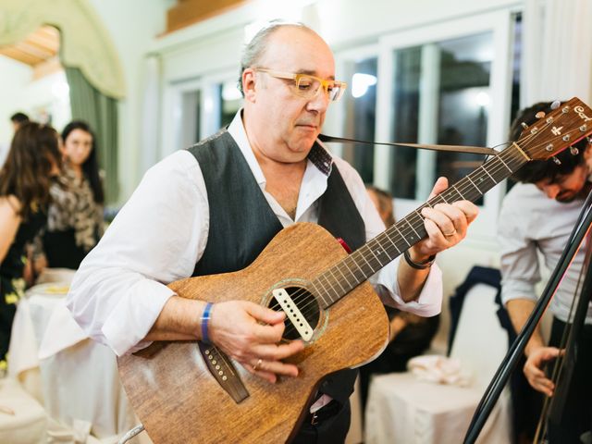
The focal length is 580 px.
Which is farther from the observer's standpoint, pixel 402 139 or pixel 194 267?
pixel 402 139

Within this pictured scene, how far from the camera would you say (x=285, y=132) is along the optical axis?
4.60 feet

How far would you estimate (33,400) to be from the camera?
2.43 metres

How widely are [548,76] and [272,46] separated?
187 cm

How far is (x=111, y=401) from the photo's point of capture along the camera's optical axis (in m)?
2.71

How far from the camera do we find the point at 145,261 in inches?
50.1

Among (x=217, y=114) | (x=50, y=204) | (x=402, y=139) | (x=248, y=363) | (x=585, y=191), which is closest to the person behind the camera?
(x=248, y=363)

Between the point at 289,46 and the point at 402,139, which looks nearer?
the point at 289,46

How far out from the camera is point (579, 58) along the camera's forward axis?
266 cm

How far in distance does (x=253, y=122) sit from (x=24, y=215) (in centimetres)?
189

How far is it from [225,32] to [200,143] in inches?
183

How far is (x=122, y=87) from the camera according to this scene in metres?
6.72

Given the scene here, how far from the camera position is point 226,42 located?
18.9 feet

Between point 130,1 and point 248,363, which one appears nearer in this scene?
point 248,363

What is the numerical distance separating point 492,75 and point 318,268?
2.53 metres

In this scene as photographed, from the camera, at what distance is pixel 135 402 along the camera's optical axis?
126cm

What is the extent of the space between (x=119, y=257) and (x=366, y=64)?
3504 mm

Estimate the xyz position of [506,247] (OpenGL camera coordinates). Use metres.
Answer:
(0.79, -0.10, -2.19)

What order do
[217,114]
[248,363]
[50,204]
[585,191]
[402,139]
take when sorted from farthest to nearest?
[217,114] > [402,139] > [50,204] > [585,191] > [248,363]

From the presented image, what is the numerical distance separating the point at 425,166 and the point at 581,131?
2.70 meters

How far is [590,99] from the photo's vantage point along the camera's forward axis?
8.77 feet

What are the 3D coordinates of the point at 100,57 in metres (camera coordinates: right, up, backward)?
(-2.17, 1.82, -6.48)

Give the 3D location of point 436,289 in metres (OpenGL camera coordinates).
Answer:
(0.34, -0.16, -1.41)
